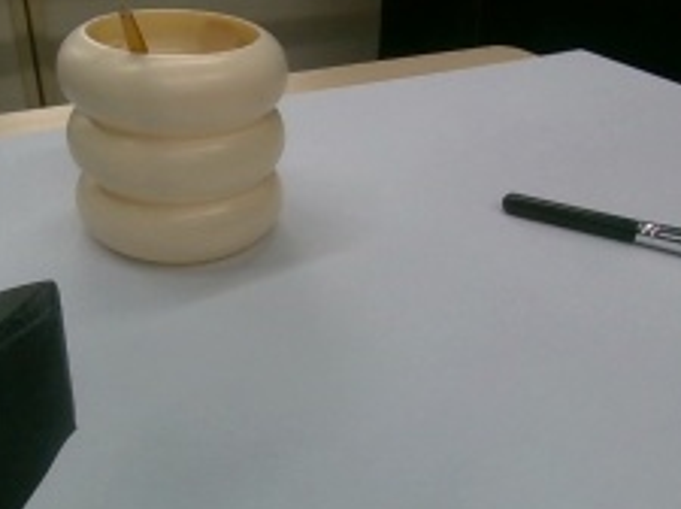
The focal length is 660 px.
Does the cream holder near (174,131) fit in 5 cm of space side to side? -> No
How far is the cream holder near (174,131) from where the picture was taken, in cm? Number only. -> 27.3
